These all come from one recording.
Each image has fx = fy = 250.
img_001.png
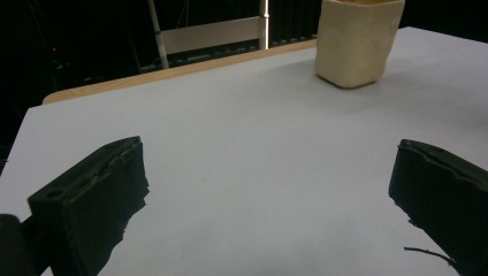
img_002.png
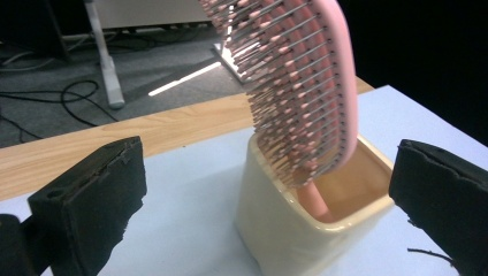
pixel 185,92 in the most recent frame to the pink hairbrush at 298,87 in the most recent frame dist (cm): 138.7
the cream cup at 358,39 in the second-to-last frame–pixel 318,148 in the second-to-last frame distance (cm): 16.0
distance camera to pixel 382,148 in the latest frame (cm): 33.9
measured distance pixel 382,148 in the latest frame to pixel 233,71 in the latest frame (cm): 134.7
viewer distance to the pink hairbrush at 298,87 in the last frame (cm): 9.7
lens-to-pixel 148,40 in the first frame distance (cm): 182.7
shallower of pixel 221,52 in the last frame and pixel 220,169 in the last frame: pixel 220,169 in the last frame
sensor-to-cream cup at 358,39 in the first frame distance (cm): 31.0
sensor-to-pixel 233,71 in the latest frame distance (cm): 158.6
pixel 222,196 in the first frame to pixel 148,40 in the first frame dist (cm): 191.2
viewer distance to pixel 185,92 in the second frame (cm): 141.7
